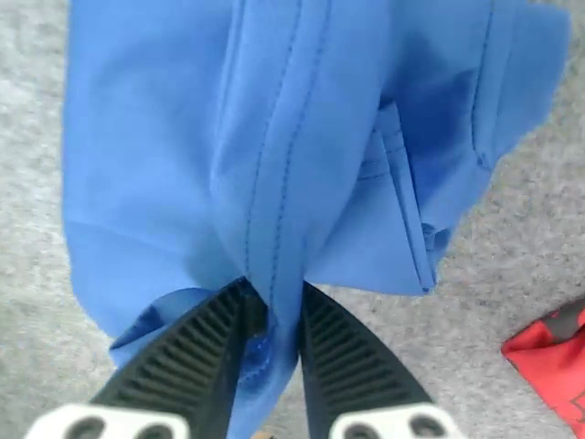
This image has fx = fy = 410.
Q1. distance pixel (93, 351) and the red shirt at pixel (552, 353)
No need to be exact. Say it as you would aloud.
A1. two hundred forty-eight millimetres

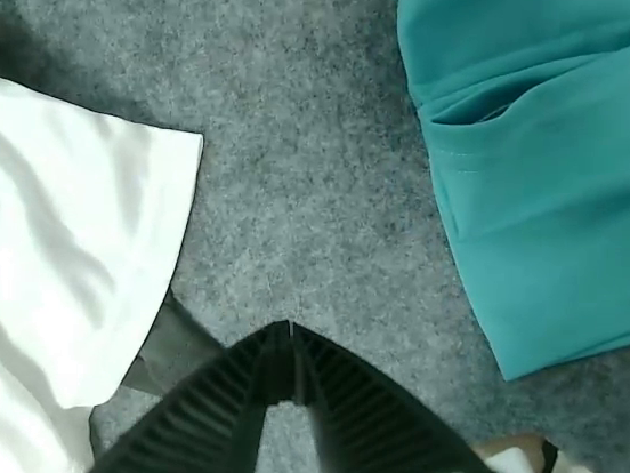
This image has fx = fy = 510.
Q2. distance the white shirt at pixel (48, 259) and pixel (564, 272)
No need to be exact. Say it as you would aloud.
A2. two hundred fourteen millimetres

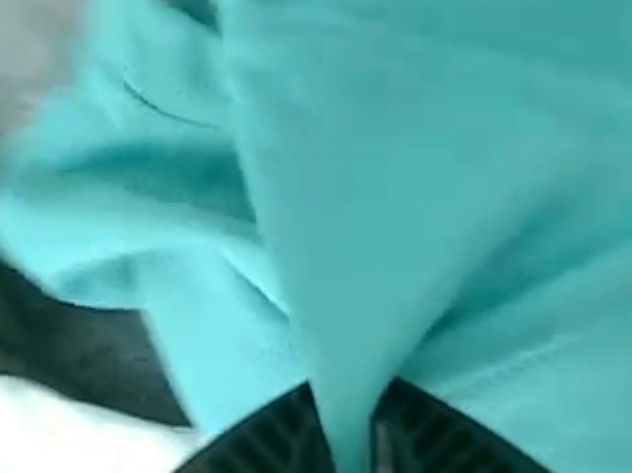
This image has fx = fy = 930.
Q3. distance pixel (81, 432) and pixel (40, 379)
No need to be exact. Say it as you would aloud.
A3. fifteen millimetres

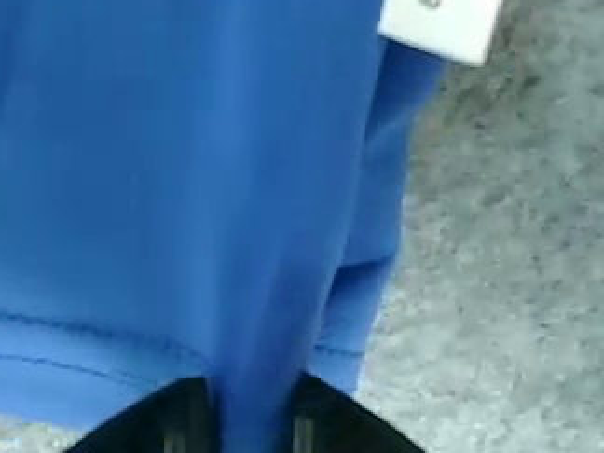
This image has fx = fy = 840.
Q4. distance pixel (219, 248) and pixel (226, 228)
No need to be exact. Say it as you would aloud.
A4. four millimetres

